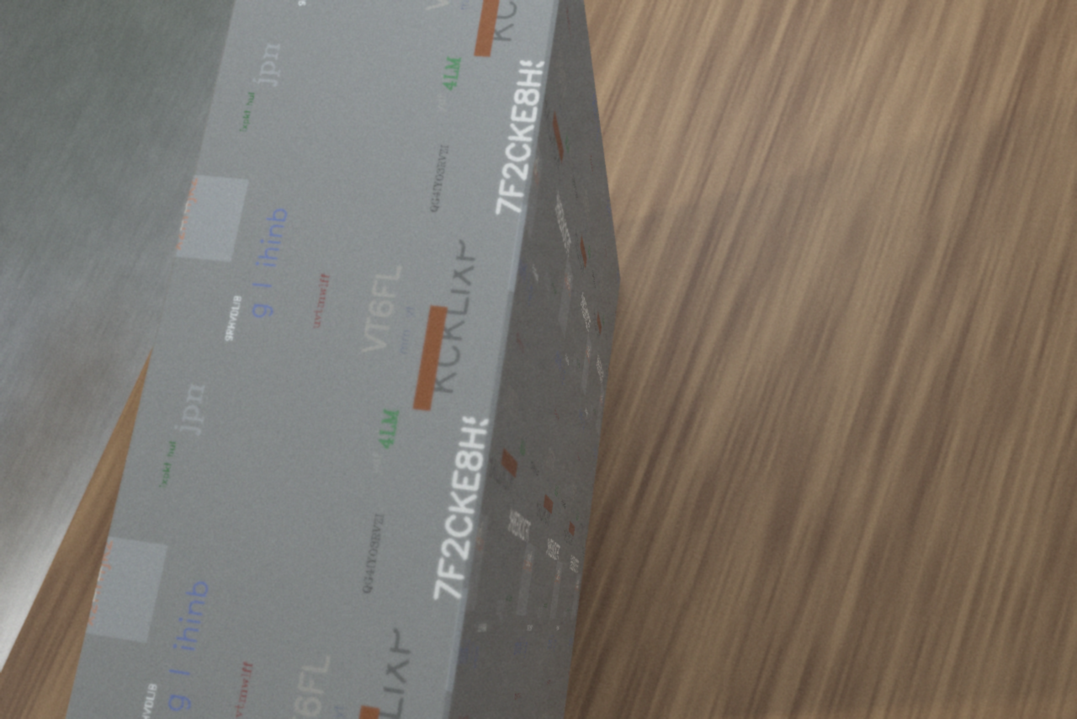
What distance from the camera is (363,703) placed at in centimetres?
16.2

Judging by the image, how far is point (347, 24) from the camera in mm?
192

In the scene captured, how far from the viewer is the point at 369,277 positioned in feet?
0.588

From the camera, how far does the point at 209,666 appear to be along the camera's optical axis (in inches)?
6.53

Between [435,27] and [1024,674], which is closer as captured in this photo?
[435,27]

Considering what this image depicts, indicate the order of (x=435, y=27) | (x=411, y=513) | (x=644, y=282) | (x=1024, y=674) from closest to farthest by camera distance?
1. (x=411, y=513)
2. (x=435, y=27)
3. (x=1024, y=674)
4. (x=644, y=282)

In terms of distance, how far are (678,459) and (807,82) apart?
6.17 inches

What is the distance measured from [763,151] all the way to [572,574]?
18.0 cm

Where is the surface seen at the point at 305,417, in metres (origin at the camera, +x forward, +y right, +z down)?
(0.174, -0.039, 0.010)

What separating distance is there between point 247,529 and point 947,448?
274 millimetres

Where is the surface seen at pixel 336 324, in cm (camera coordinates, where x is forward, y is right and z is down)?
(17.8, -3.4, -0.6)

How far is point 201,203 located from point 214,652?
3.06 inches

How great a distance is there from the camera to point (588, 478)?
1.160 feet

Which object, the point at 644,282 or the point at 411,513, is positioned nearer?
the point at 411,513

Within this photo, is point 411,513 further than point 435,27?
No

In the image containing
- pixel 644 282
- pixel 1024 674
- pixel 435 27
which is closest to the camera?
pixel 435 27

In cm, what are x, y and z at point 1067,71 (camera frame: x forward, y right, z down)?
(39.6, 20.1, -10.9)

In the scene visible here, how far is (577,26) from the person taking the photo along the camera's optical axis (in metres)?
0.215

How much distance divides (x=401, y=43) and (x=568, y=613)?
20.3cm

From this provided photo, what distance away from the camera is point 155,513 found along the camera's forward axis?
0.569ft

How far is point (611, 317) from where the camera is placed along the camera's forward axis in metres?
0.373

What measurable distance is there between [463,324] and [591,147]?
0.336 feet

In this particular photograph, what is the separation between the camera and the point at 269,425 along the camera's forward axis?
0.175 m
